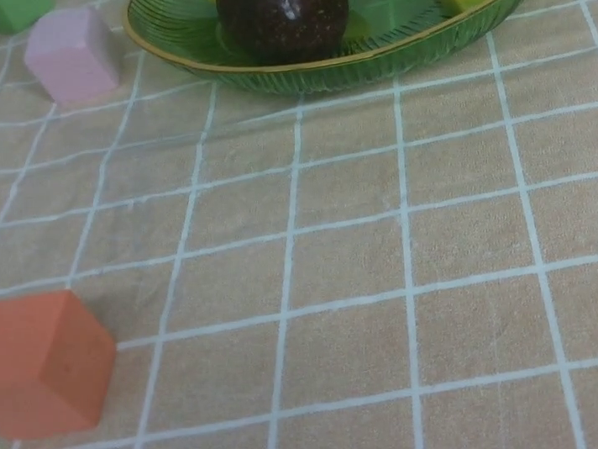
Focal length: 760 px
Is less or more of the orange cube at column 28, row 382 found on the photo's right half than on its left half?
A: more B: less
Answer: B
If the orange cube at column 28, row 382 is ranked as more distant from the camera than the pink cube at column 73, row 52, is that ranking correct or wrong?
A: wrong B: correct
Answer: A
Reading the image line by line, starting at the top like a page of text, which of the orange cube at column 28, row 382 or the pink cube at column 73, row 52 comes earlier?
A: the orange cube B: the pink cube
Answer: B
